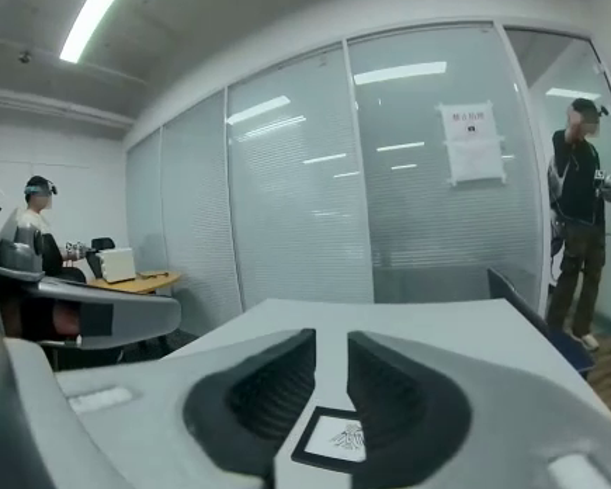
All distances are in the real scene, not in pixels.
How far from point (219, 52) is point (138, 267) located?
303.9 cm

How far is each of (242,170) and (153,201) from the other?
1.54 meters

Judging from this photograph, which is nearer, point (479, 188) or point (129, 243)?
point (479, 188)

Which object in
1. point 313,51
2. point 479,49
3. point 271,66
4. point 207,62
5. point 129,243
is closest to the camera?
point 479,49

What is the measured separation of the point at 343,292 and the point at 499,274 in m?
0.99

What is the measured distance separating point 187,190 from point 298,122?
137.6 centimetres

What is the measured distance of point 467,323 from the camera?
55.2 cm

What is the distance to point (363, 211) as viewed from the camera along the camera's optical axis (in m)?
1.35

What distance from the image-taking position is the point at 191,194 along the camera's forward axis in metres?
2.04

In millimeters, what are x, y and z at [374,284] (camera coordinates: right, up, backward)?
(462, -277, -1390)

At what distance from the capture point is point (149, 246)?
8.391ft

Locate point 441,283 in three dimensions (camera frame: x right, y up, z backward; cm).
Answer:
(86.2, -26.2, -120.0)

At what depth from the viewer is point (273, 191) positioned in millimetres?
1618

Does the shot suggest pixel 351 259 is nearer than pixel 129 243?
Yes

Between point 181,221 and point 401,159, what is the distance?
7.173 ft

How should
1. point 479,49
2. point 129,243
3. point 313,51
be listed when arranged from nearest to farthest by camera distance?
1. point 479,49
2. point 313,51
3. point 129,243

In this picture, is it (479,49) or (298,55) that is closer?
(479,49)

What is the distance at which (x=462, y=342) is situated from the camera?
479 millimetres

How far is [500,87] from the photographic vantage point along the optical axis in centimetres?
82.5

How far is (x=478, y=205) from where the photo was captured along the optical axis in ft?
3.42

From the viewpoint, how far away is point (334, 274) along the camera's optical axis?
150.1cm

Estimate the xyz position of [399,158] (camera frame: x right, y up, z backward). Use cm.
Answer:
(59.2, 54.4, -119.9)

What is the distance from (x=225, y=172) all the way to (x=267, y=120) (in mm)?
592
